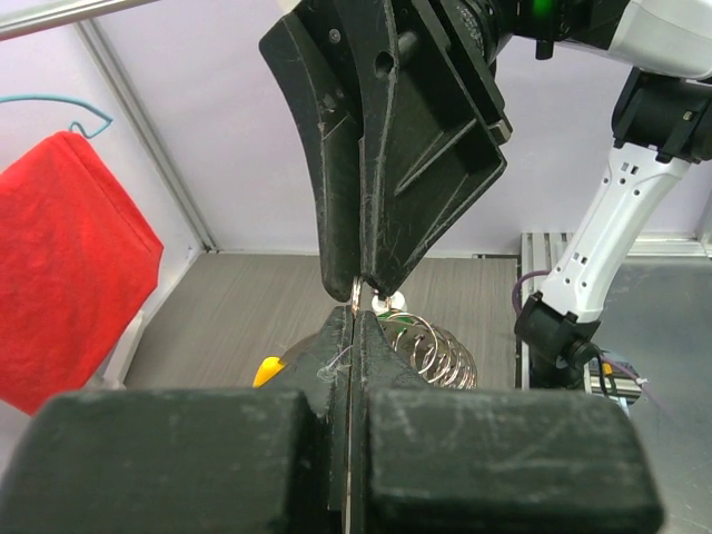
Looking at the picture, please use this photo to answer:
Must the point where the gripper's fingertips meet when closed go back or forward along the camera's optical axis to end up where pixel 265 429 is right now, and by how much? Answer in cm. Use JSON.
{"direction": "back", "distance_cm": 11.5}

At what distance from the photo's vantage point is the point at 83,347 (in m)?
0.59

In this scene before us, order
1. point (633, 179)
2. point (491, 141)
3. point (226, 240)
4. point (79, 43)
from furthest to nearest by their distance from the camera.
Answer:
point (226, 240) > point (79, 43) > point (633, 179) > point (491, 141)

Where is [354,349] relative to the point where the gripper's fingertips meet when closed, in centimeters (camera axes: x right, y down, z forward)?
(0.2, 0.2, -4.5)

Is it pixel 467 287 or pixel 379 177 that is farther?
pixel 467 287

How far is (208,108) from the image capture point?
80.9 centimetres

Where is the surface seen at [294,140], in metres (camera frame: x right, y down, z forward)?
(-0.115, -0.239, 0.812)

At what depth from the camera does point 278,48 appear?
18.2 centimetres

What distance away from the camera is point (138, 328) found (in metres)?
0.84

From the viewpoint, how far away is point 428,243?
6.48 inches

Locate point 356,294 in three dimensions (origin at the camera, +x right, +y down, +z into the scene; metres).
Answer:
(0.000, 0.009, 0.156)

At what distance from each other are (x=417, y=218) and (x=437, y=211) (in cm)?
1.3

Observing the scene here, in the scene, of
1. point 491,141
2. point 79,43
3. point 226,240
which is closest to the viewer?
point 491,141

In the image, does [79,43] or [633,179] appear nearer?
[633,179]

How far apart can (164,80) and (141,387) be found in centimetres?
55.4

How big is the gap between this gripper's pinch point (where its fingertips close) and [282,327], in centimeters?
65.8

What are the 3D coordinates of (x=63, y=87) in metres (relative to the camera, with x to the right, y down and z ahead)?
(-0.486, -0.302, 0.716)

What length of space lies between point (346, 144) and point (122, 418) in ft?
0.52

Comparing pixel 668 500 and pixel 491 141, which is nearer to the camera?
pixel 491 141

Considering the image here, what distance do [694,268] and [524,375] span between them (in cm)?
34.8

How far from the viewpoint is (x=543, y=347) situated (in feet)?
1.71

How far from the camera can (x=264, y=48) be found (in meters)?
0.19

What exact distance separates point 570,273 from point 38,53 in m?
0.84

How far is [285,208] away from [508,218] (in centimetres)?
45.4

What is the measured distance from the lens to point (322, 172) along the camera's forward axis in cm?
17.4

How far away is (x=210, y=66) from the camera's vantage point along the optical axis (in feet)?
2.46

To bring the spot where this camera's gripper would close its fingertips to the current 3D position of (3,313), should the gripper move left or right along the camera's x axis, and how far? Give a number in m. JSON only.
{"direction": "left", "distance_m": 0.407}
